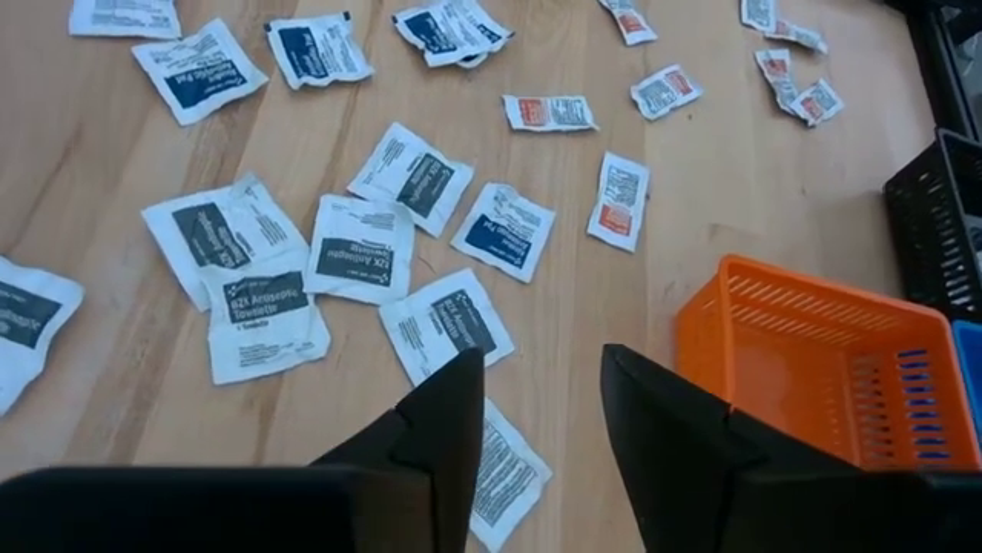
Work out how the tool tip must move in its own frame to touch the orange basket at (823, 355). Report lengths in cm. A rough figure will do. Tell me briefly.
Move 20 cm right, 10 cm down and 18 cm forward.
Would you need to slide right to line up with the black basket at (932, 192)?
Yes
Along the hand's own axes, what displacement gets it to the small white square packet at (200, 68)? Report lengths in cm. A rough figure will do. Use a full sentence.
The fingertips need to go 16 cm left, 7 cm up and 19 cm forward.
